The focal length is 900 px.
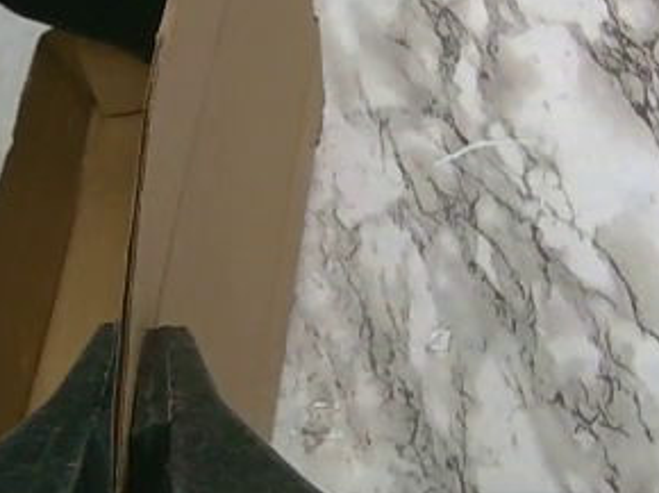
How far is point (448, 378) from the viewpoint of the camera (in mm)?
320

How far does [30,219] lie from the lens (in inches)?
12.26

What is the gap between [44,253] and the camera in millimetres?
313

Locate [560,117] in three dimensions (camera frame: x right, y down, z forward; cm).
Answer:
(8.9, -5.1, 37.0)

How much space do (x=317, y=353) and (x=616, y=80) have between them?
0.552ft

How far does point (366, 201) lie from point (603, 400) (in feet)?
0.353

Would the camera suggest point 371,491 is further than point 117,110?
No

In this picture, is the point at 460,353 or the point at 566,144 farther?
the point at 566,144

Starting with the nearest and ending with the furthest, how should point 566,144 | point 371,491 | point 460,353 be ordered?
point 371,491, point 460,353, point 566,144

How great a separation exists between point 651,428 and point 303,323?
0.393 feet

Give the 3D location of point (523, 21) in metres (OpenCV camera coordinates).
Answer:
(0.080, -0.094, 0.389)

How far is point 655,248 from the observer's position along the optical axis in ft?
1.138

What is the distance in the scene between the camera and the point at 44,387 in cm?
30.0

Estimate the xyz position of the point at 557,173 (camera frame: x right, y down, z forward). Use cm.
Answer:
(8.5, -2.8, 35.8)

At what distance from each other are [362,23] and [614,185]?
0.120 metres

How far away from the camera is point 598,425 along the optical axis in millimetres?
317

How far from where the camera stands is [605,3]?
0.396 m

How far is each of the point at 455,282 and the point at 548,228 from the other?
0.042 meters

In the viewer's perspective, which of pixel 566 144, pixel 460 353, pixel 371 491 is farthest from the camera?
pixel 566 144

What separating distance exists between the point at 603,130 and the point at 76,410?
30.6 centimetres

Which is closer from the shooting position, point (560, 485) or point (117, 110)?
point (560, 485)

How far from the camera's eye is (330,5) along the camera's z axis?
38.8 centimetres

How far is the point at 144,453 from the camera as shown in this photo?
0.296 ft
